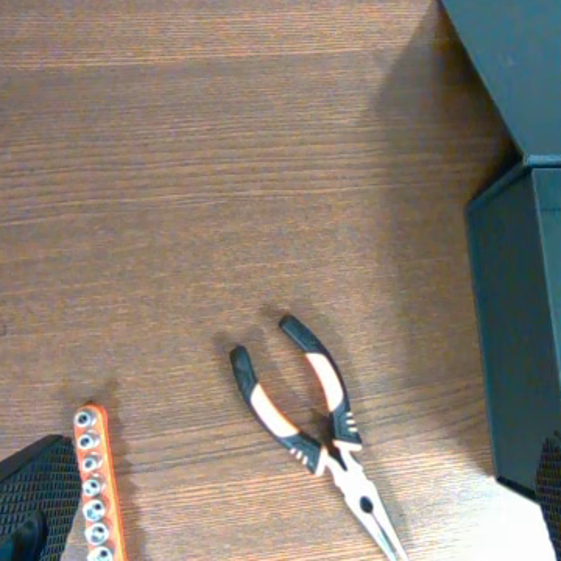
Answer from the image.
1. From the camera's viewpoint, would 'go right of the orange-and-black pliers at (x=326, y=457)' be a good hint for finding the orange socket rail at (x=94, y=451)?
no
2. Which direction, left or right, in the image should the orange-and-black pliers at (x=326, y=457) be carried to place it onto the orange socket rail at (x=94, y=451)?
left
